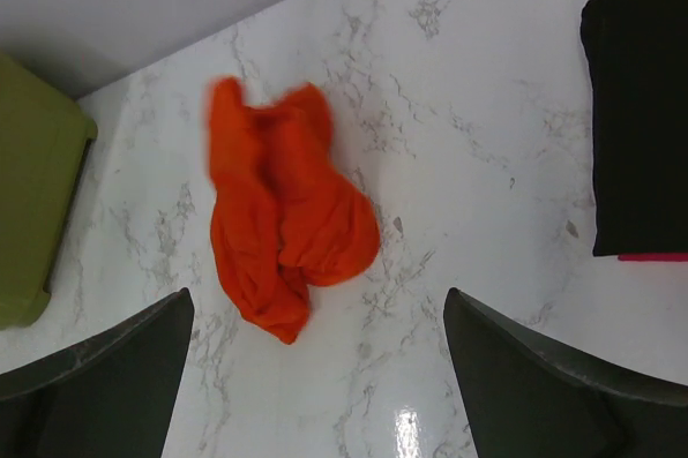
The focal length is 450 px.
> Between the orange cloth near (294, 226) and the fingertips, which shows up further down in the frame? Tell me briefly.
The fingertips are further down in the frame.
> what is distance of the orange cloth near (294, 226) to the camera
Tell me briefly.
Maybe 13.8 inches.
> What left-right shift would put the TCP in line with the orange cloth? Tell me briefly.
Approximately 0.7 inches to the left.
